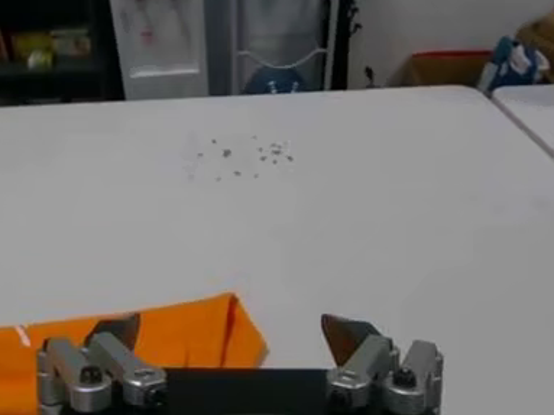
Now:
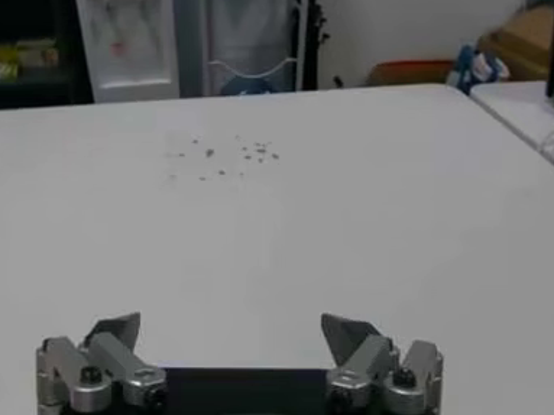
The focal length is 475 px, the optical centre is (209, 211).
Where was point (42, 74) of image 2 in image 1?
[75, 62]
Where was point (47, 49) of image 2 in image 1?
[79, 38]
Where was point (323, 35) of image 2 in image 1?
[355, 25]
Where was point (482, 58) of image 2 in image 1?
[521, 50]
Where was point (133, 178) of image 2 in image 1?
[153, 176]
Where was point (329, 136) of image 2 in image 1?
[344, 139]
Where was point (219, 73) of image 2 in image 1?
[247, 63]
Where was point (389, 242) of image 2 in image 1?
[393, 247]
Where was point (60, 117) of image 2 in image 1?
[87, 114]
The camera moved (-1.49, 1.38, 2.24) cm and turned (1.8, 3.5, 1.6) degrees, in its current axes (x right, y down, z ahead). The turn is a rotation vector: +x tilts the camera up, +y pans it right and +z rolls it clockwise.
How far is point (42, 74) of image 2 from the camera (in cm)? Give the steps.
Same point in image 1: (75, 62)
Lens distortion: small
With the camera's turn undone = (75, 62) rotated by (-1.8, -3.5, -1.6) degrees = (41, 80)
Disparity in y = 80 - 74 = 6 px, too small to triangulate
Estimated depth ~ 171.1 cm
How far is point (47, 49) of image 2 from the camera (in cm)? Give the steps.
Same point in image 1: (79, 38)
Lens distortion: small
With the camera's turn undone = (79, 38) rotated by (-1.8, -3.5, -1.6) degrees = (44, 56)
Disparity in y = 56 - 49 = 7 px, too small to triangulate
Estimated depth ~ 176.0 cm
